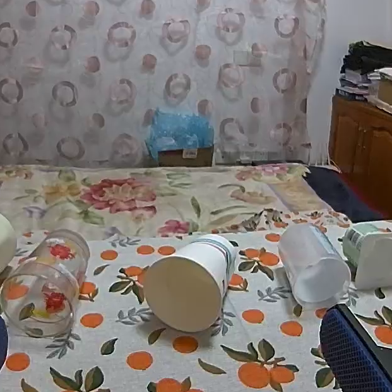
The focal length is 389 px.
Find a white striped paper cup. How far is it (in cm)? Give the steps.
Position in the image: (189, 283)
Edge pixels: (146, 267), (226, 291)
Span in pixels = sqrt((226 - 146)**2 + (291 - 267)**2) = 84 px
Real span ~ 7.0 cm
Depth = focal length * real span / span in pixels = 389 * 7.0 / 84 = 32.4 cm
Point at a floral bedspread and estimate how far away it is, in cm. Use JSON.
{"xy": [135, 195], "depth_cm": 132.6}
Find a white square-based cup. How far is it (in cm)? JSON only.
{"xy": [381, 255], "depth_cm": 35.8}
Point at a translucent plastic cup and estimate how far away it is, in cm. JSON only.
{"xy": [310, 268], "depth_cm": 33.4}
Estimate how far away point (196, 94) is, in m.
2.177
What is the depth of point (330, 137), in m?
2.330
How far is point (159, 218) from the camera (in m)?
1.165
